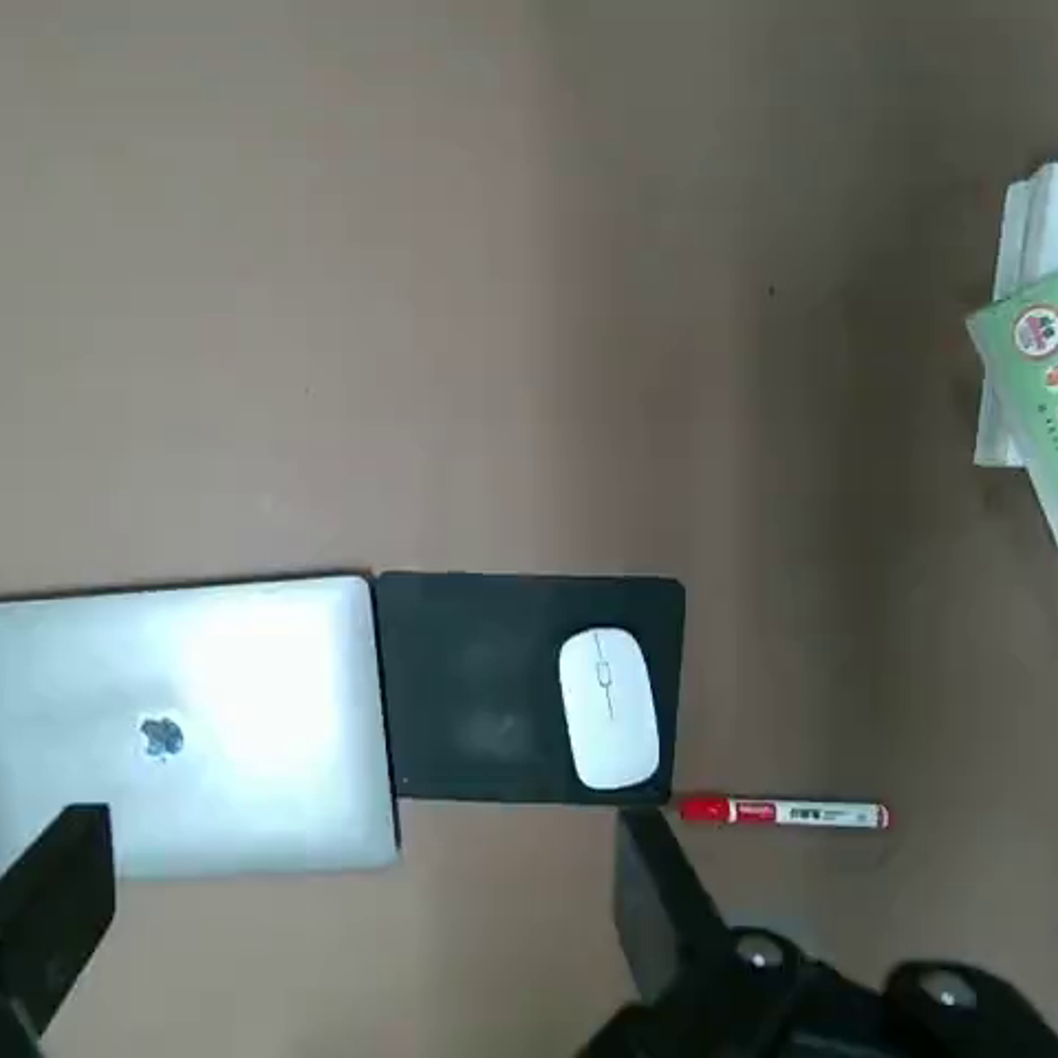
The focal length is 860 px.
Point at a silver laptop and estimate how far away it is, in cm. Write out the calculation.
Position in the image: (203, 710)
Edge pixels: (154, 592), (175, 876)
Span in the image = √((175 − 154)² + (876 − 592)²) = 285 px
Physical span ≈ 21.0 cm
Distance = focal length × physical span / span in the image = 860 × 21.0 / 285 = 63.4 cm
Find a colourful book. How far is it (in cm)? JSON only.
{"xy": [1045, 340], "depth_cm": 49.2}
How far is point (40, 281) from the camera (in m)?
0.554
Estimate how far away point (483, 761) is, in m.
0.596
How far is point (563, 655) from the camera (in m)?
0.569
